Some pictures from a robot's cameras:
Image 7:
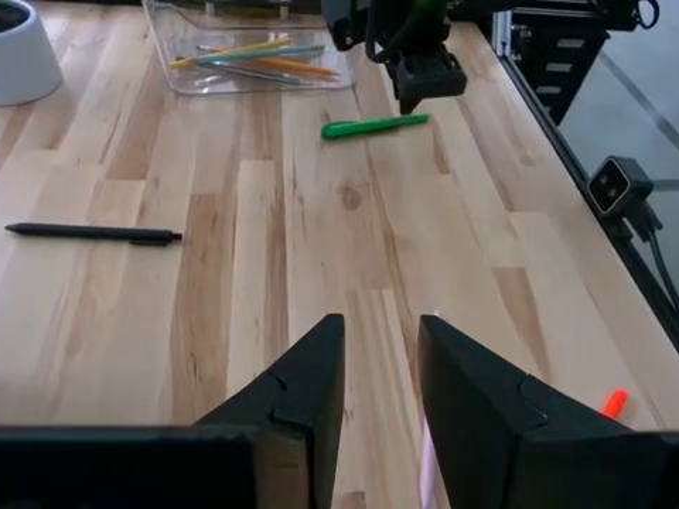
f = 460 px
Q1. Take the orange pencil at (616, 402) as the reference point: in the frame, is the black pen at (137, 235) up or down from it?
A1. Up

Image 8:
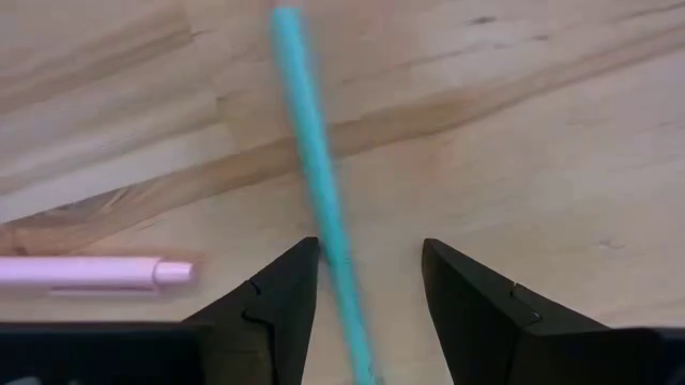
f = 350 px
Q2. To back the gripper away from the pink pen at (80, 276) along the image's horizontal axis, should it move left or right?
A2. Right

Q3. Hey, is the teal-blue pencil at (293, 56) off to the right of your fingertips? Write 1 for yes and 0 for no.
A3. 0

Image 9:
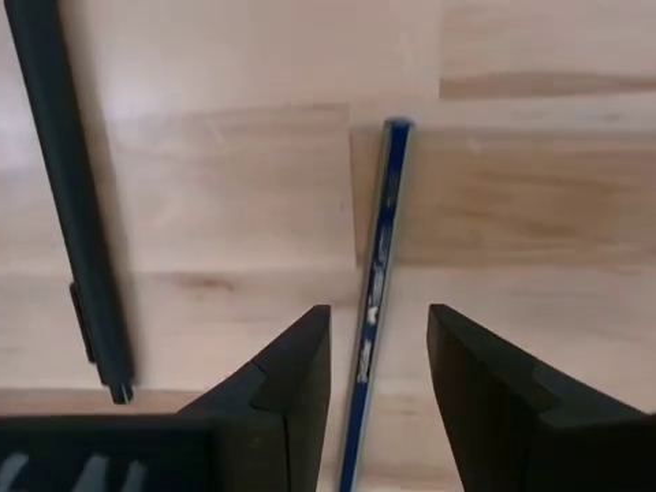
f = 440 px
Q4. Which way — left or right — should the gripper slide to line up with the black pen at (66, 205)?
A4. Left

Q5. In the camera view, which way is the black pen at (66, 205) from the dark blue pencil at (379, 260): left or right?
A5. Left

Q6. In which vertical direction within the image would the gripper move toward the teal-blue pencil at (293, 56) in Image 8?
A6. Up

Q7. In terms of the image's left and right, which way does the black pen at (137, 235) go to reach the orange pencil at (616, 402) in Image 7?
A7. Right

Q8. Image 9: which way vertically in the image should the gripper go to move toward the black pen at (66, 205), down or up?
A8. Up

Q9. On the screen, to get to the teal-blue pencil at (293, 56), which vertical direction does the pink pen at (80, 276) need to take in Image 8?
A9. Up

